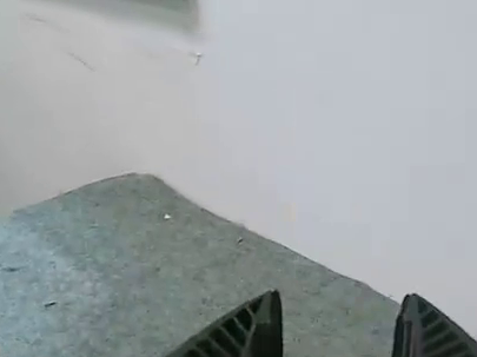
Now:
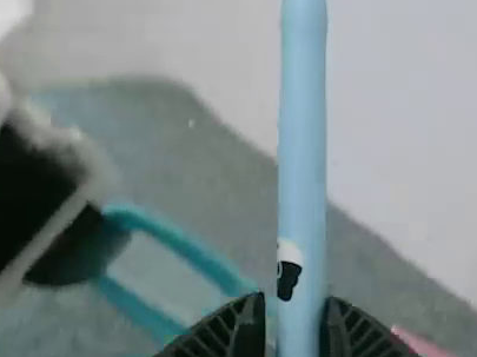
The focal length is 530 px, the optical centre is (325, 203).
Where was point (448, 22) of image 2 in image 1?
[377, 36]
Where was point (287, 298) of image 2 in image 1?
moved
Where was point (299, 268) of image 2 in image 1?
moved
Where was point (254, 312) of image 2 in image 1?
on the gripper
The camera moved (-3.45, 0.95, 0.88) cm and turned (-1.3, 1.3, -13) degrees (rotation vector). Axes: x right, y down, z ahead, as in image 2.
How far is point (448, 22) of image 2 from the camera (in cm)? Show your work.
Same point in image 1: (377, 36)
Lens distortion: small
Without the rotation = (377, 36) rotated by (1.3, -1.3, 13) degrees = (403, 38)
Disparity in x = 403 - 448 = -45 px
Pixels from centre = 403 - 325 = 78 px
Depth = (focal length * move right - pixels from centre * move ahead) / disparity = (530 * (-3.45) - 78 * 0.88) / (-45) = (-1828.5 - 68.64) / (-45) = -1897.14 / (-45) = 42.2 cm
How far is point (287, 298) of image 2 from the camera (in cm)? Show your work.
Same point in image 1: it moved, so can't triangulate
Estimated depth: about 12.6 cm
